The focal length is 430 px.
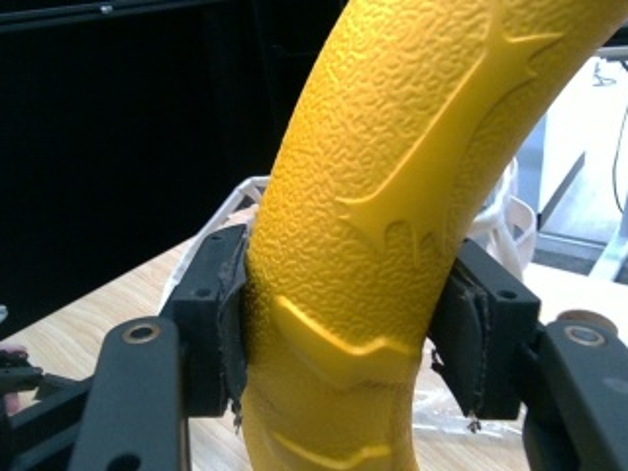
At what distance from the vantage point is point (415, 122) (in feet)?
0.209

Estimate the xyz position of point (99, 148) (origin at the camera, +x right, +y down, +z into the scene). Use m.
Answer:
(-0.652, -0.265, 1.267)

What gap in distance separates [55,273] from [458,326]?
144.7 cm

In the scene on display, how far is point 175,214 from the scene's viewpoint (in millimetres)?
1518

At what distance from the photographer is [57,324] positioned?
0.547m

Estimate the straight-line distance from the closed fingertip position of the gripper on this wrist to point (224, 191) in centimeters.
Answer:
159.7

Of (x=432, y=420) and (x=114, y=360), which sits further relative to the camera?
(x=432, y=420)

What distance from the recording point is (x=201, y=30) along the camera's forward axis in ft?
4.646

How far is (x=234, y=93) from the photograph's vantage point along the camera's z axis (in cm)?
154.8

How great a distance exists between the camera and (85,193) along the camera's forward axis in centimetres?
127.3

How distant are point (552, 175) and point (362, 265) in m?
1.896

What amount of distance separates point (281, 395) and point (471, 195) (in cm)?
5.1

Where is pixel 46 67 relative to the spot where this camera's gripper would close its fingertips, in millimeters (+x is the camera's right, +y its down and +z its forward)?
(-722, -456, 996)

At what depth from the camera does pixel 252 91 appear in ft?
5.234

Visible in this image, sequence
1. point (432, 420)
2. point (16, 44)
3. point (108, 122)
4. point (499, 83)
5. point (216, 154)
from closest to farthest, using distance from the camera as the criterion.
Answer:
point (499, 83) < point (432, 420) < point (16, 44) < point (108, 122) < point (216, 154)

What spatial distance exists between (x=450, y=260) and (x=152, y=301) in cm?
54.9

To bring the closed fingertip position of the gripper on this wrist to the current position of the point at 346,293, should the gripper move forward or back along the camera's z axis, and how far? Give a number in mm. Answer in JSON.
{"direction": "back", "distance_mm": 39}

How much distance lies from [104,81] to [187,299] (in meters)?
1.379

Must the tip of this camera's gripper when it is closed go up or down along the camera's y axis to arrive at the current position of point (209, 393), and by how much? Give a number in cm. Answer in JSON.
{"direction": "down", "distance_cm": 2.2}

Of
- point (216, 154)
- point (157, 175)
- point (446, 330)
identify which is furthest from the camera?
point (216, 154)

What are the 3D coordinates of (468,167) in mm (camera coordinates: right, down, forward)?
(24, -11, 67)

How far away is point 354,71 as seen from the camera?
66 millimetres

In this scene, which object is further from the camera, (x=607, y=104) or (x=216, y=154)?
(x=607, y=104)

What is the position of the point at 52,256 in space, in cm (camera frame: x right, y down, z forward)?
(-78.8, 6.2, 125.0)

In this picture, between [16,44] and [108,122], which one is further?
[108,122]

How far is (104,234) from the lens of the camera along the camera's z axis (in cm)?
134.7
